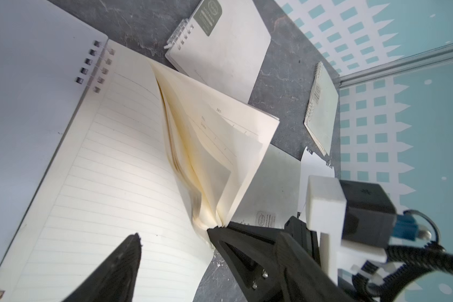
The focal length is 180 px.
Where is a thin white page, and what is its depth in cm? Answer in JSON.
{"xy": [107, 194], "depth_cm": 18.1}
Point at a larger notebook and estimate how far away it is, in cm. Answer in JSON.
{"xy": [161, 151], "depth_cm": 21.9}
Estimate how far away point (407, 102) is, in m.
0.56
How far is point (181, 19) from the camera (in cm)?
25.0
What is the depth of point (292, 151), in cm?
41.1
